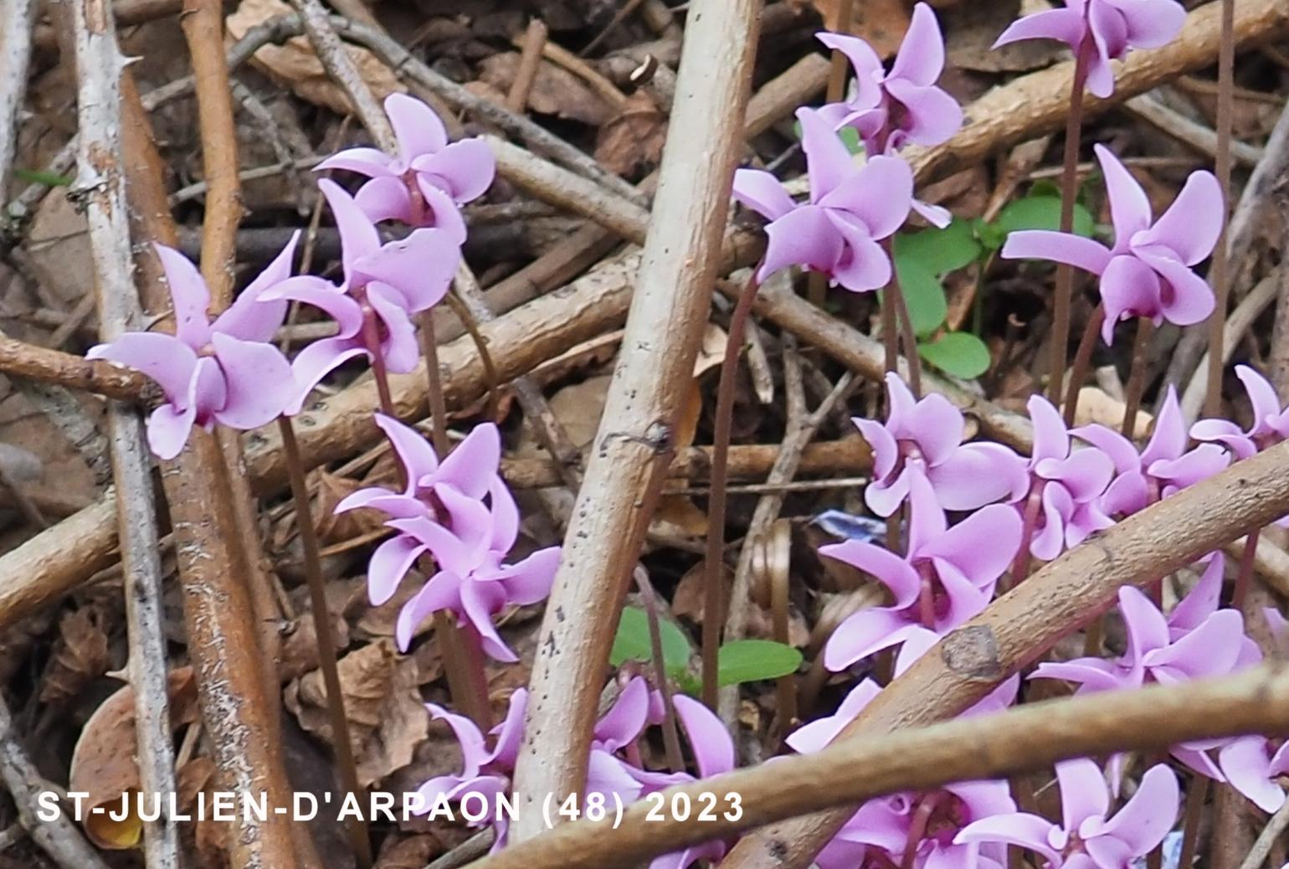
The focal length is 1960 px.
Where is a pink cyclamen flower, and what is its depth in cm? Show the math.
Location: (372, 293)
Edge pixels: (291, 412), (413, 231)
Size in pixels = sqrt((413 - 291)**2 + (412 - 231)**2) = 218 px
Physical size ~ 2.7 cm
Depth = focal length * physical size / size in pixels = 1960 * 2.7 / 218 = 24.3 cm
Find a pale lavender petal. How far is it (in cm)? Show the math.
Location: (1057, 249)
Edge pixels: (1005, 241), (1109, 257)
Size in pixels = sqrt((1109 - 1005)**2 + (257 - 241)**2) = 105 px
Physical size ~ 1.4 cm
Depth = focal length * physical size / size in pixels = 1960 * 1.4 / 105 = 26.1 cm
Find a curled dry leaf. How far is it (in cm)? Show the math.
Location: (119, 762)
Edge pixels: (86, 835), (179, 668)
Size in pixels = sqrt((179 - 86)**2 + (835 - 668)**2) = 191 px
Physical size ~ 3.2 cm
Depth = focal length * physical size / size in pixels = 1960 * 3.2 / 191 = 32.8 cm
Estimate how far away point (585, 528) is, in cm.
25.4
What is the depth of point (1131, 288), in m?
0.266
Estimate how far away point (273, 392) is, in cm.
24.8
